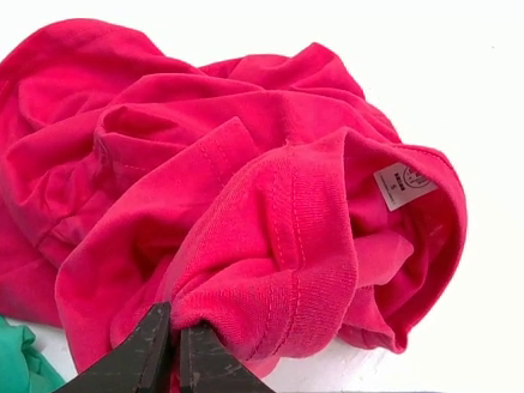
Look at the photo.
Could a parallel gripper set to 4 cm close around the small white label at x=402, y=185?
Yes.
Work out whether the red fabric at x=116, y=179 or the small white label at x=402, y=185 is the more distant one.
My answer is the red fabric.
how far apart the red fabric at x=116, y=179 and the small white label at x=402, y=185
Around 0.136 m, point to point.
